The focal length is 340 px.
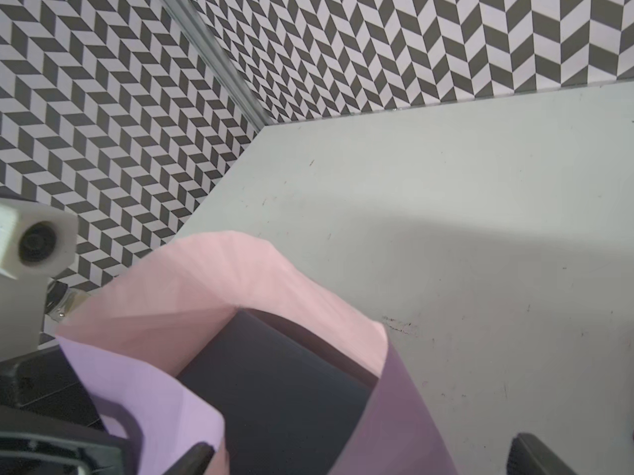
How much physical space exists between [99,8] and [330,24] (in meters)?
0.38

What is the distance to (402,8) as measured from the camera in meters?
0.42

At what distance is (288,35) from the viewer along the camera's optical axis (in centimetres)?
57.3

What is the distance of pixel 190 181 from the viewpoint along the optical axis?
2.366ft

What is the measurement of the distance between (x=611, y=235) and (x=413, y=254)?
5.92 inches

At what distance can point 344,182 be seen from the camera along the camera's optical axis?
45.9 cm

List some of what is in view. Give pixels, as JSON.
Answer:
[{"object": "dark navy matte gift box", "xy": [279, 398]}]

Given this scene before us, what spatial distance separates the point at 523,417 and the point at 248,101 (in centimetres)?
73.1

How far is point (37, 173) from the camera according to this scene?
1.857 feet

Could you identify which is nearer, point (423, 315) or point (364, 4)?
point (423, 315)

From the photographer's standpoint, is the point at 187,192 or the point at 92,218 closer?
the point at 92,218

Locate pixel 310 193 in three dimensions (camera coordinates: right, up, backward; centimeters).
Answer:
(-0.5, 5.5, -48.9)

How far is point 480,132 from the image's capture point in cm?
36.9

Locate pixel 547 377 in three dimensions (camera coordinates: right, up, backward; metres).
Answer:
(0.145, -0.082, -0.191)

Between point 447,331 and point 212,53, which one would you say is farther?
point 212,53

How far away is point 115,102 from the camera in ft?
2.05

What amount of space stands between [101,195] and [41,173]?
0.08 metres

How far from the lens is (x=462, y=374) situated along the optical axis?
8.65 inches
